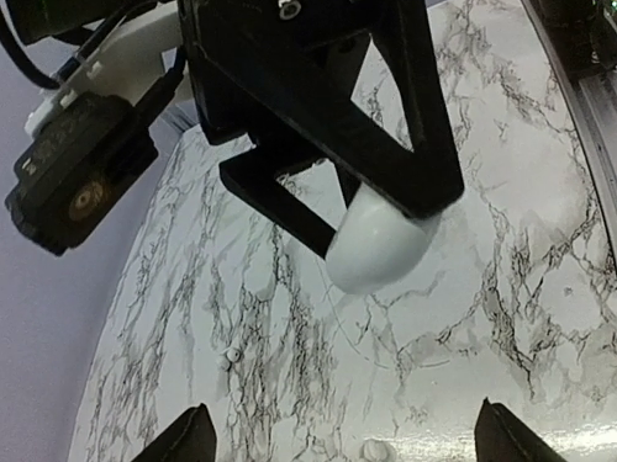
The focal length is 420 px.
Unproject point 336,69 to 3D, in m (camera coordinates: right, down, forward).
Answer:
(0.010, -0.063, 0.153)

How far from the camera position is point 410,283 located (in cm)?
32.5

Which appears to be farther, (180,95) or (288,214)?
(288,214)

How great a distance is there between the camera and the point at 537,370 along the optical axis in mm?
228

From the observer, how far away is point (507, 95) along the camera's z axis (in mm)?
356

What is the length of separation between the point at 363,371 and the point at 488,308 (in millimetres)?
107

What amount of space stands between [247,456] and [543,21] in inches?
21.24

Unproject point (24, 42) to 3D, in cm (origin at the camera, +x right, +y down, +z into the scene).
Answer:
(-12.9, -8.2, 14.4)

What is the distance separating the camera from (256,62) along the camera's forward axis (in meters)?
0.095

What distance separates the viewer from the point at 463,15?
468 millimetres

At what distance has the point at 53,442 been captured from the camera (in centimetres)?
53.0

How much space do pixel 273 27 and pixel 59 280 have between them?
0.680 meters

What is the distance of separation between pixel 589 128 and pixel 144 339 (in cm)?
57.1

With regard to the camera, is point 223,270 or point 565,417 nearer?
point 565,417

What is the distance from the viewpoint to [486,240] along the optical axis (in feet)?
0.985

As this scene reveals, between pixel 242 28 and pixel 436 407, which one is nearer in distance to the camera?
pixel 242 28

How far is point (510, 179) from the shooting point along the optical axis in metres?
0.311

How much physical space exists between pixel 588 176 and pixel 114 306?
0.684 metres

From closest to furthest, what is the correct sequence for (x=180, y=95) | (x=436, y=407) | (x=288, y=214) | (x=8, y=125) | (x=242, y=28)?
(x=242, y=28) → (x=180, y=95) → (x=288, y=214) → (x=436, y=407) → (x=8, y=125)

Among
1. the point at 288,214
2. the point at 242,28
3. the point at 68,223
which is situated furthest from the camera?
the point at 288,214

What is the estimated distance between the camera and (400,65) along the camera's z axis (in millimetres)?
104

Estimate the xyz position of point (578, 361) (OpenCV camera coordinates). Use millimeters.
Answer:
(166, 84, 213)

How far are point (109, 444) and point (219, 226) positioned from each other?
1.112 ft
